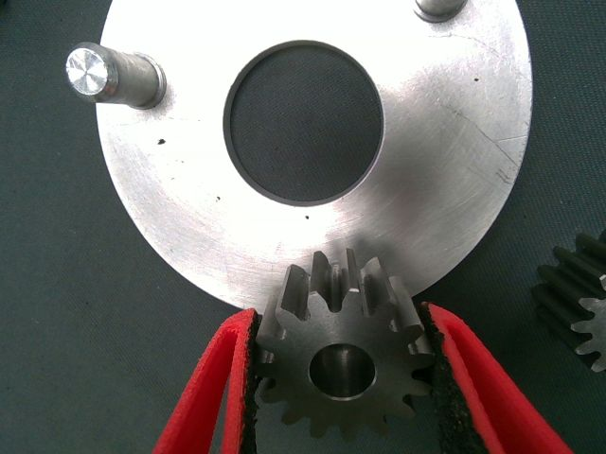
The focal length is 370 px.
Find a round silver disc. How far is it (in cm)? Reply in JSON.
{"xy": [445, 199], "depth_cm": 11.6}
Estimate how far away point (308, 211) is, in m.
0.121
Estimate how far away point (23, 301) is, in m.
0.148
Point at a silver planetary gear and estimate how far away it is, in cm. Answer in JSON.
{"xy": [340, 364], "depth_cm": 9.0}
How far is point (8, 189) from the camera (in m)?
0.135
